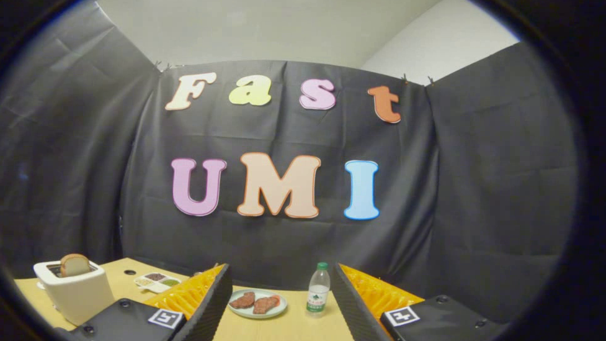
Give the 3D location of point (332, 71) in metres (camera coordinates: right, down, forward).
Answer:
(0.194, -0.709, 1.118)

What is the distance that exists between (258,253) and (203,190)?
1.416ft

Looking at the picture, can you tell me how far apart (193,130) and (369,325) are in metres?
1.135

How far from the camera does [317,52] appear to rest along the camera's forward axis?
1978mm

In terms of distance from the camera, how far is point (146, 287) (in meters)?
0.436

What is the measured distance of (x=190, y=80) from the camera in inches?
41.55

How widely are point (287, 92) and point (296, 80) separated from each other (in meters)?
0.126

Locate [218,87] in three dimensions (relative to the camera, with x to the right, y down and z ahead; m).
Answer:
(-0.483, -0.574, 1.044)

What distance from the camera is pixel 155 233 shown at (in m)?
0.804

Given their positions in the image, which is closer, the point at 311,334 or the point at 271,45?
the point at 311,334

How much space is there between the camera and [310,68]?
111.5 cm

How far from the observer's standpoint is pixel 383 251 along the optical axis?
0.840 meters

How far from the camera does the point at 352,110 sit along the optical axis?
1039 millimetres

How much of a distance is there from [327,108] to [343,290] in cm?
104.5

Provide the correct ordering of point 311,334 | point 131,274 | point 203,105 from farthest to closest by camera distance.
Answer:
point 203,105 > point 131,274 > point 311,334

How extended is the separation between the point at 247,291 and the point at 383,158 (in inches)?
36.29

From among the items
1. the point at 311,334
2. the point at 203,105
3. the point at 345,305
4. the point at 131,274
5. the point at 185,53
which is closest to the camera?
the point at 345,305

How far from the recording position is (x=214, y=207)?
0.867 meters

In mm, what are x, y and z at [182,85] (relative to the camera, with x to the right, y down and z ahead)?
(-753, -657, 1043)

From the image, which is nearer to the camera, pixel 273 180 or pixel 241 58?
pixel 273 180

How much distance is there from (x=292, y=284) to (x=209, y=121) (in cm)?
102.6

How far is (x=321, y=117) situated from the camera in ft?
3.324

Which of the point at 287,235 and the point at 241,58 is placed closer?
the point at 287,235
